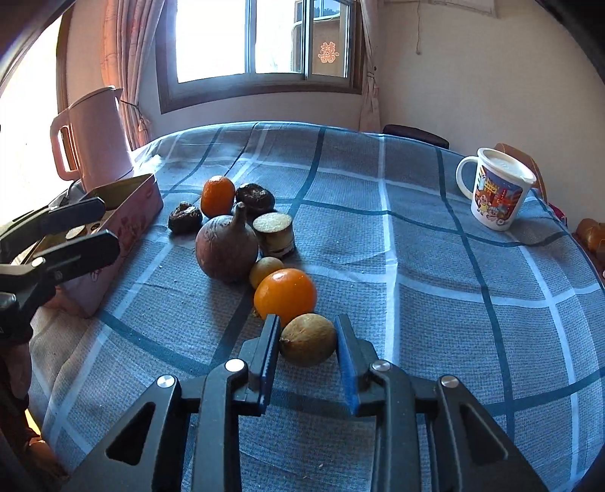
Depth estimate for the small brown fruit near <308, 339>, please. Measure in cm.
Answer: About 10.0 centimetres.
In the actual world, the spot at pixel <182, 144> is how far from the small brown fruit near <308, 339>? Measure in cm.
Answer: About 47.5 centimetres.
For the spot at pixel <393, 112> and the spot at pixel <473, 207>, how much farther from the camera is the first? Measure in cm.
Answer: About 166.8 centimetres.
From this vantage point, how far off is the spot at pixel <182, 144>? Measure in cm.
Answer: About 38.9 centimetres.
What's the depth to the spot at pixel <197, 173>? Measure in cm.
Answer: About 34.5 centimetres.
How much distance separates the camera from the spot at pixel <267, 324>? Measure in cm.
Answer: About 10.6 centimetres.
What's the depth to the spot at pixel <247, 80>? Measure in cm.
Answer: About 109.7 centimetres.
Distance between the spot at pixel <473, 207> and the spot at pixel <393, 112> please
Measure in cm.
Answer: About 231.9 centimetres.
